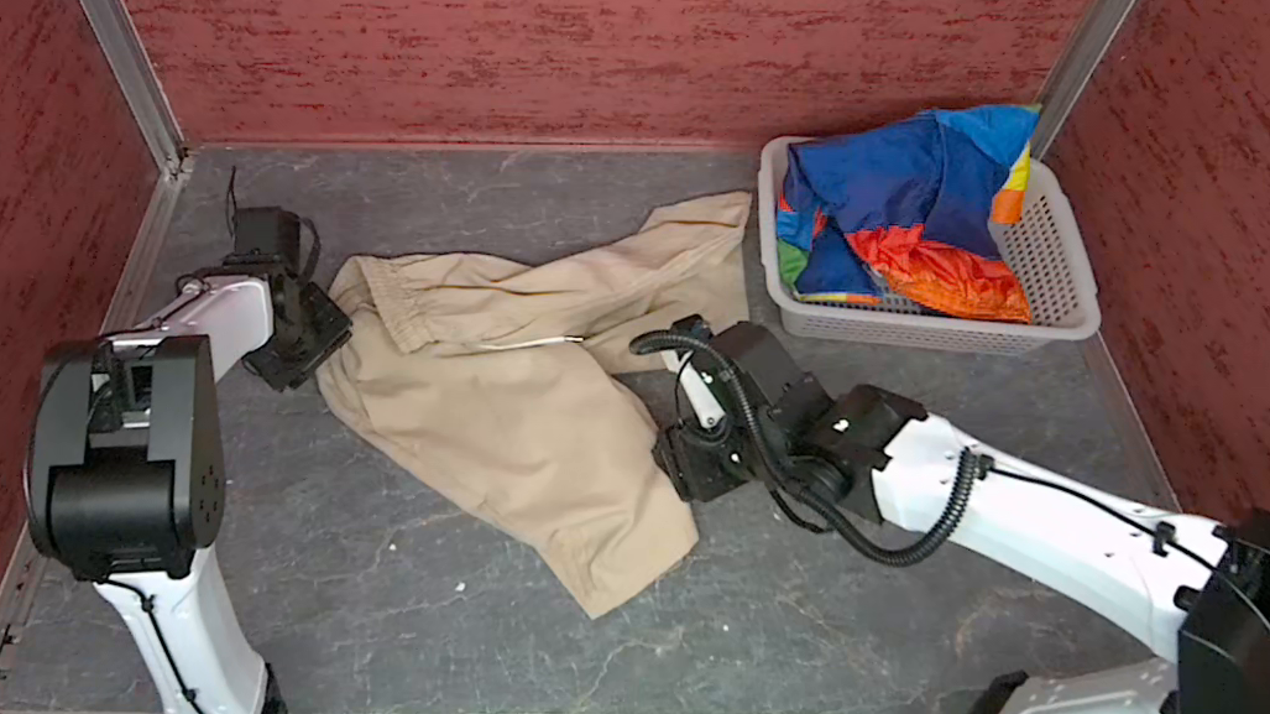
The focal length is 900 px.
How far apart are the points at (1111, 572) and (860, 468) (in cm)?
14.6
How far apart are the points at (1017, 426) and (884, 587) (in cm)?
25.4
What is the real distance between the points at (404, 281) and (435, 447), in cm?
20.5
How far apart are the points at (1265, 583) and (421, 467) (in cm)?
69.3
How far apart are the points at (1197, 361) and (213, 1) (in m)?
1.185
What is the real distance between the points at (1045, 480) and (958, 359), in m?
0.545
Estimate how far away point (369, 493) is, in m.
0.923
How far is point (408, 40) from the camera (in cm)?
113.7
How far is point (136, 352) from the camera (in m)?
0.555
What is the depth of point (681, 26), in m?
1.111
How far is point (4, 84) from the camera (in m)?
0.909
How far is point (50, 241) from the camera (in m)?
1.003
